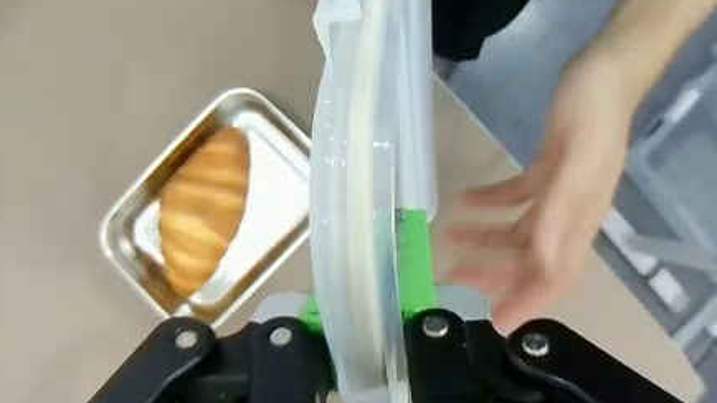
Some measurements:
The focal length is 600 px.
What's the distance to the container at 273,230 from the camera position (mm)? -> 514 millimetres
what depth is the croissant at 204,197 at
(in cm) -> 46.5 centimetres
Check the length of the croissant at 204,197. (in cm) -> 11.7 centimetres
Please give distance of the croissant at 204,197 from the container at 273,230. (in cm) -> 7.6 centimetres
